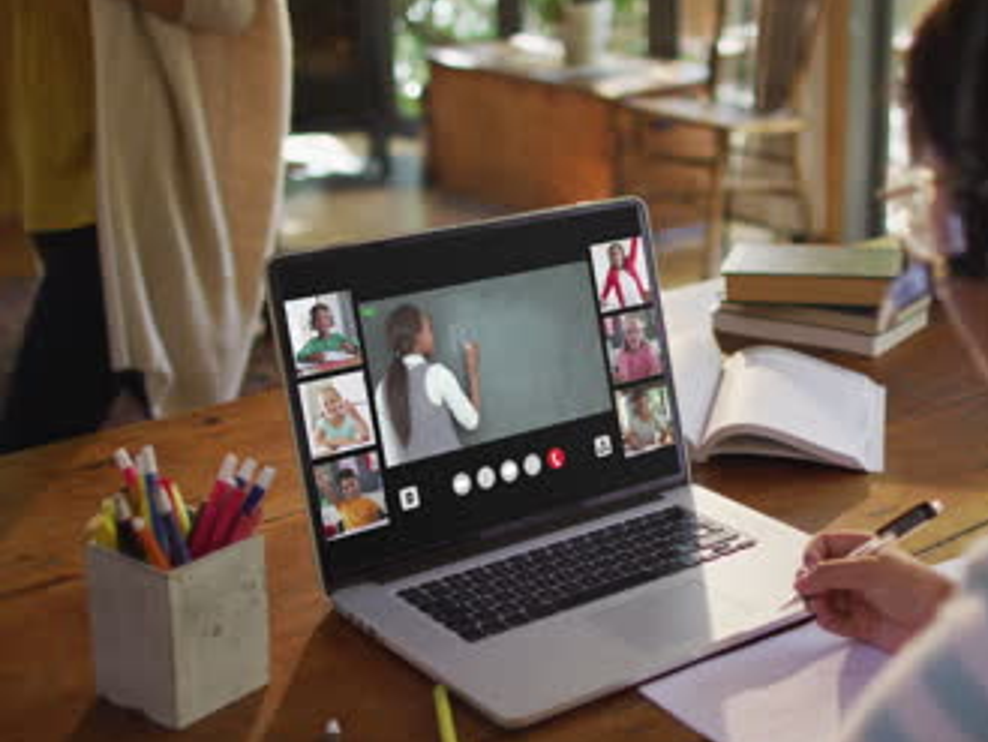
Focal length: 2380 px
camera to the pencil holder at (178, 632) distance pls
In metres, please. 1.53 metres.
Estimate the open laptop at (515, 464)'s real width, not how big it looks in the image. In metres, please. 0.38 metres.
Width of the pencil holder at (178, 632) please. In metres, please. 0.10 metres.
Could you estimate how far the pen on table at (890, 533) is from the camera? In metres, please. 1.77 metres.
